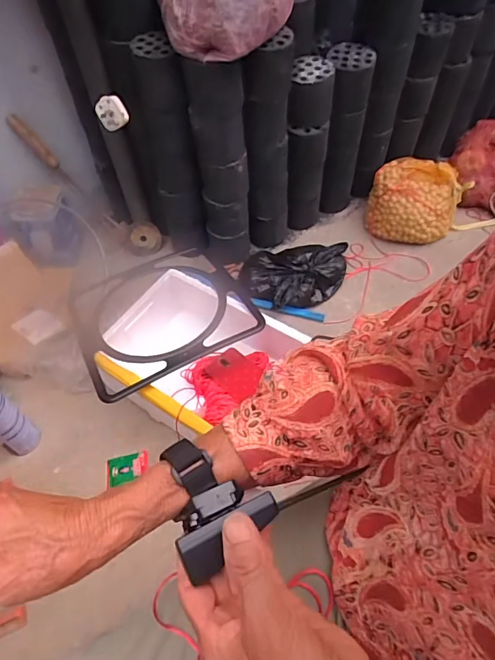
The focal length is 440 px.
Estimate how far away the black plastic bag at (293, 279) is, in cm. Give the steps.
Opposite edges: (238, 279), (346, 272)
True span ≈ 25.0 cm
Span in pixels = √((346 − 238)² + (279 − 272)²) = 108 px
Depth = focal length × true span ÷ span in pixels = 440 × 25.0 ÷ 108 = 101.9 cm
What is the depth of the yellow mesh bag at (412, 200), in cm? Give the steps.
Opposite edges: (372, 186), (471, 186)
True span ≈ 25.0 cm
Span in pixels = 471 − 372 = 99 px
Depth = focal length × true span ÷ span in pixels = 440 × 25.0 ÷ 99 = 111.1 cm
